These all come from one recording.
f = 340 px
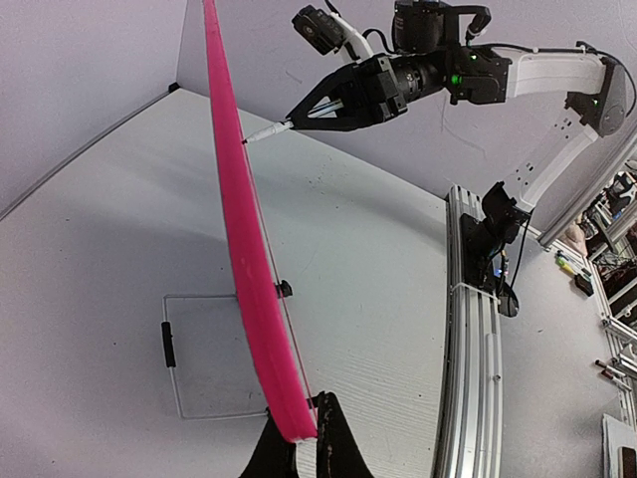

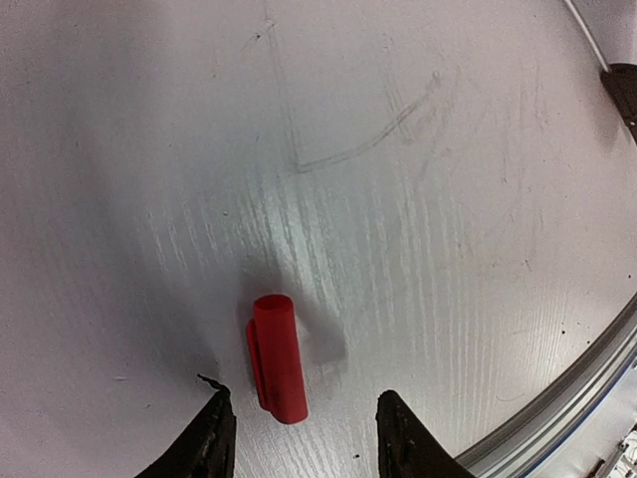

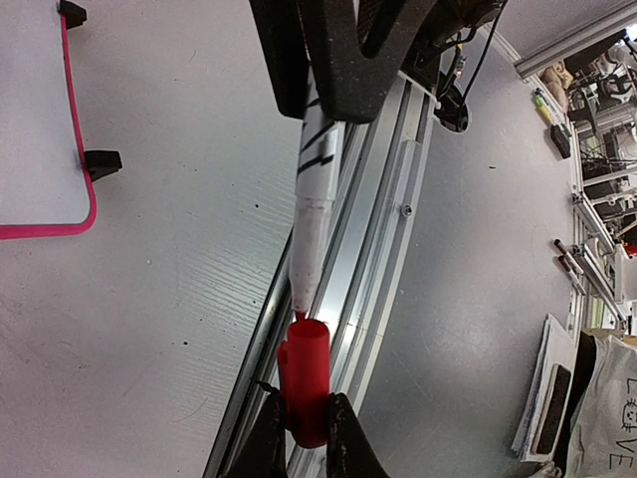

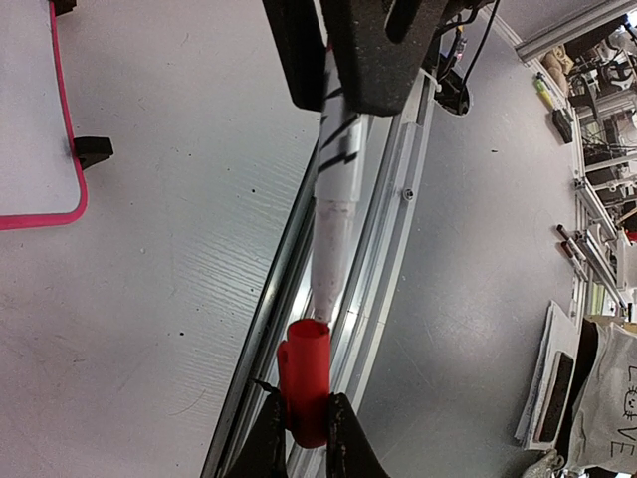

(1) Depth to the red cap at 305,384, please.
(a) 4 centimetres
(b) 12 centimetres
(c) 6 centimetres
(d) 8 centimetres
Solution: d
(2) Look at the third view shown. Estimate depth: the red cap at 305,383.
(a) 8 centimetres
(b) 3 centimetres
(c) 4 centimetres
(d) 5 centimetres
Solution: a
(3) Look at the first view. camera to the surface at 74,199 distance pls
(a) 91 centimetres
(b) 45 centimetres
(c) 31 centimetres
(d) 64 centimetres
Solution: b
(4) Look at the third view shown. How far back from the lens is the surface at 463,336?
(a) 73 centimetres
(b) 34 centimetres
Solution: b
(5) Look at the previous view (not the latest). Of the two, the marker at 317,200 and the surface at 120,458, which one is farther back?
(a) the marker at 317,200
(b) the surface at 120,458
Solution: b
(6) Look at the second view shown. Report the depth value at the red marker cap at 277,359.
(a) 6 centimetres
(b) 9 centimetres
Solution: b
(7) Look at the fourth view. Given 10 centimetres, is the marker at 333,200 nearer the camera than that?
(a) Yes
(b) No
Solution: a
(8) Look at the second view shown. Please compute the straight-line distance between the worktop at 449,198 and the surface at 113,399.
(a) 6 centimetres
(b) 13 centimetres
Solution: b
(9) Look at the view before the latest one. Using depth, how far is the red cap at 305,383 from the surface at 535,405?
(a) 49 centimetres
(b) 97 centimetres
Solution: a
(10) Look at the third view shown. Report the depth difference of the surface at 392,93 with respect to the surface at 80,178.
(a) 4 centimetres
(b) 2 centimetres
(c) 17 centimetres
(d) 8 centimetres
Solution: c
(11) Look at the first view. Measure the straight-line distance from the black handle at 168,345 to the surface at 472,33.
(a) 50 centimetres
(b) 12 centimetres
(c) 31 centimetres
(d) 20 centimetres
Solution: a
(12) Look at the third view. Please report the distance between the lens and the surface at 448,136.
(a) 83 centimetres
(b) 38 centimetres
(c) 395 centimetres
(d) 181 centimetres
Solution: b
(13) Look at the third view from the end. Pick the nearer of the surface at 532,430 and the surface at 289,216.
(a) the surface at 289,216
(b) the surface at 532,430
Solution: a
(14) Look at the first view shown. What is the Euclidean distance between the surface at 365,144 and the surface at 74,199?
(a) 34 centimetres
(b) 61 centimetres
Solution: b
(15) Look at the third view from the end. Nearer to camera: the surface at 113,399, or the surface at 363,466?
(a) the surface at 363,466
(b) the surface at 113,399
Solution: b
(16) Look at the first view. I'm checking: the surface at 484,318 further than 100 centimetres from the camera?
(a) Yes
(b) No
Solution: b
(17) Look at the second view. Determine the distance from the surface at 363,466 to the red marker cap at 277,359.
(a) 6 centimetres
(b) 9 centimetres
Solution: b
